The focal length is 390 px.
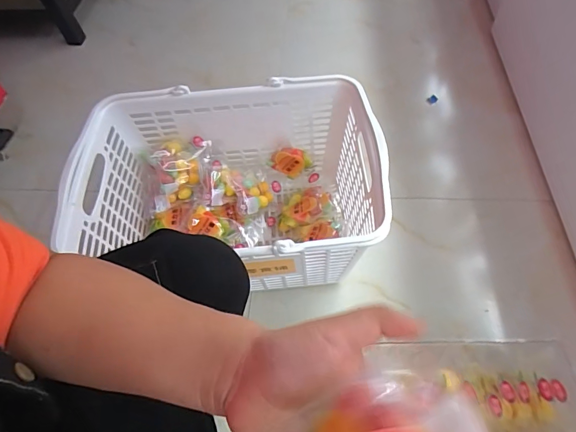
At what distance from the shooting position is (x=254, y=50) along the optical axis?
111.7cm

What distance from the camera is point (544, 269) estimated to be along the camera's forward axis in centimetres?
65.2

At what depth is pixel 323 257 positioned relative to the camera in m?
0.503

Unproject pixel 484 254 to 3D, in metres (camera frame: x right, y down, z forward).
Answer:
(0.348, 0.067, 0.676)

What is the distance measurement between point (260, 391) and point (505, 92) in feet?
2.859

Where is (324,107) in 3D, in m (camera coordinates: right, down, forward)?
(0.062, -0.184, 0.644)

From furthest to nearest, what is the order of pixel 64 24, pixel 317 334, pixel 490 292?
pixel 64 24 → pixel 490 292 → pixel 317 334

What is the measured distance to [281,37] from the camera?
1.124 m

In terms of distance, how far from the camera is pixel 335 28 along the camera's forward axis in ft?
3.619

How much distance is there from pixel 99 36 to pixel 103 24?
3.6 cm

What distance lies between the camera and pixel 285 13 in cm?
109.5

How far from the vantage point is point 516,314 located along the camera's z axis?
2.048 feet

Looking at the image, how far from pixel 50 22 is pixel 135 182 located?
0.741 m

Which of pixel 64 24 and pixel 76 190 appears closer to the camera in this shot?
pixel 76 190

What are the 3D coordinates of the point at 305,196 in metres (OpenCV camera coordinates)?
(0.033, -0.038, 0.724)

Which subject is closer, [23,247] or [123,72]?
[23,247]

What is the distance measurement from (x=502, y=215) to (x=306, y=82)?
42.7 cm

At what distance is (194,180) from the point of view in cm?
70.1

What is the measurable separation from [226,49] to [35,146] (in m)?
0.546

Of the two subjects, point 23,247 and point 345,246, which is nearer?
point 23,247

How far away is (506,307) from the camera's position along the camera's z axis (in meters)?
0.633

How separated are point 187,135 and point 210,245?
0.378m

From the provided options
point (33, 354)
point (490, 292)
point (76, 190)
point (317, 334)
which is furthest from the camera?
point (490, 292)
